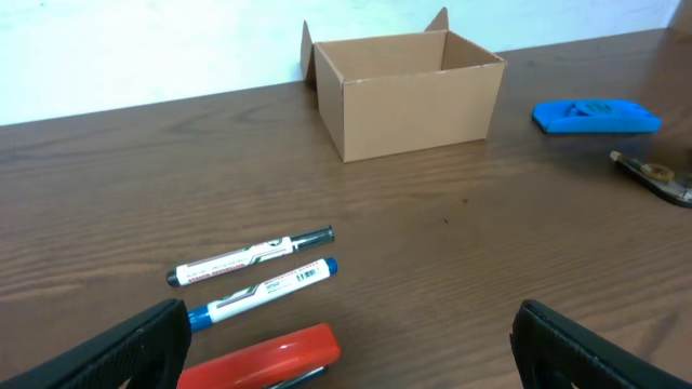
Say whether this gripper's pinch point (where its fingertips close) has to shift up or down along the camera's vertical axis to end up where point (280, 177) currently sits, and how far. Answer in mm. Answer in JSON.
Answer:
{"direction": "up", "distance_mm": 53}

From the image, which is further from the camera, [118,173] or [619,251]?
[118,173]

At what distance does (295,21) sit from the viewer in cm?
53.9

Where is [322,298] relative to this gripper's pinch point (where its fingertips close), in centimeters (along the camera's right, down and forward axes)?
(-1.9, 4.7, 17.9)

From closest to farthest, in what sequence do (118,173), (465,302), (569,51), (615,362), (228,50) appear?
1. (615,362)
2. (465,302)
3. (118,173)
4. (228,50)
5. (569,51)

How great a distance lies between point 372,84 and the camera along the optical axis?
35.2cm

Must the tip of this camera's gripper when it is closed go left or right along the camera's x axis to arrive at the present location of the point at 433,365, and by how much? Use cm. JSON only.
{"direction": "right", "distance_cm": 5.8}

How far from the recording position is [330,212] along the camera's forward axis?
0.349 meters

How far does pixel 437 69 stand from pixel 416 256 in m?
0.318

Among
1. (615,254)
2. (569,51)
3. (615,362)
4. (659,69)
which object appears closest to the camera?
(615,362)

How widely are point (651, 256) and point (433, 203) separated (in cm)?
19.0

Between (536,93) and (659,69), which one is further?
(659,69)

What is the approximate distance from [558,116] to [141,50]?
1.899ft

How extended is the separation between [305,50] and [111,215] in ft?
1.196

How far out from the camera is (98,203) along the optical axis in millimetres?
363

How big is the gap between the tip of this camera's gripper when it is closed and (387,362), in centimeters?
16.3

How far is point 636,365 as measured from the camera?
6.1cm

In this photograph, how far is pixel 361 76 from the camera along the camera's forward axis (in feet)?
1.594

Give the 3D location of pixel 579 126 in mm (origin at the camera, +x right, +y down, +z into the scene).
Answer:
(295, -88, 445)

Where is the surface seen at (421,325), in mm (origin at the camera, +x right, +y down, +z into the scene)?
(53, 95, 255)

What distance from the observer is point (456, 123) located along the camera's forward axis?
417 mm

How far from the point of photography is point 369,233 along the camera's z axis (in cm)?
32.6

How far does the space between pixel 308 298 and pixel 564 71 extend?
0.619 m

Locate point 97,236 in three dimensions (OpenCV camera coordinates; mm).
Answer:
(-236, 38, 328)

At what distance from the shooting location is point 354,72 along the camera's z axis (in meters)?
0.481

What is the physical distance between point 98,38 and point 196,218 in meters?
0.328

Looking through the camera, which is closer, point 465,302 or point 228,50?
point 465,302
